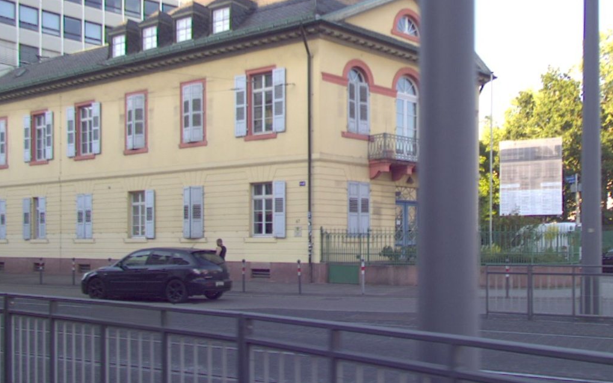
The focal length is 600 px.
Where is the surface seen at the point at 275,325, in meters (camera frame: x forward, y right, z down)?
(10.19, -0.52, 2.23)

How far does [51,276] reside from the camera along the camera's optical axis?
29.6 m

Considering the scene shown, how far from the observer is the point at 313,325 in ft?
33.3

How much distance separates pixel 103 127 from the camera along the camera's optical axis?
28.3 metres

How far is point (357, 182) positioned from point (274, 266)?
430 centimetres

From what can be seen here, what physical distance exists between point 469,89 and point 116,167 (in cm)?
2618

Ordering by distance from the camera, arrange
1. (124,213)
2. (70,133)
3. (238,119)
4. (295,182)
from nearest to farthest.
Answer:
(295,182)
(238,119)
(124,213)
(70,133)

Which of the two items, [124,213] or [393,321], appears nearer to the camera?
[393,321]

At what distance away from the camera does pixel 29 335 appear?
31.8 ft

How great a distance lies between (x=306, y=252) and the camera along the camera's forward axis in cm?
2138

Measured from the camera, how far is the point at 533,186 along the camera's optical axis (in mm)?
47394

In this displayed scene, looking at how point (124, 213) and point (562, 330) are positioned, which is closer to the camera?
point (562, 330)

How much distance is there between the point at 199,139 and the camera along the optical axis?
24665 mm

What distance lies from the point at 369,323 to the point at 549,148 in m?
41.3

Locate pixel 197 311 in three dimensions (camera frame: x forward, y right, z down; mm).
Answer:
(13013, -2338, 2510)

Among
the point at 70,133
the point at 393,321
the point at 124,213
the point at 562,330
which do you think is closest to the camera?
the point at 562,330

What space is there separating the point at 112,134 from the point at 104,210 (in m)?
3.31

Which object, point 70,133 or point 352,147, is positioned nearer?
point 352,147

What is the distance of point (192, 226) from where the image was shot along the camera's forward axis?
2444cm

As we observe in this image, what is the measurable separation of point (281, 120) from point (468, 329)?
14088 mm

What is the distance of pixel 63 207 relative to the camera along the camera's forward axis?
97.3 ft

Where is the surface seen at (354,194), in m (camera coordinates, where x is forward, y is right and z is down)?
(22.20, 1.77, 0.13)

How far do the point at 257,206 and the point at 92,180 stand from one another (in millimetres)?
9207
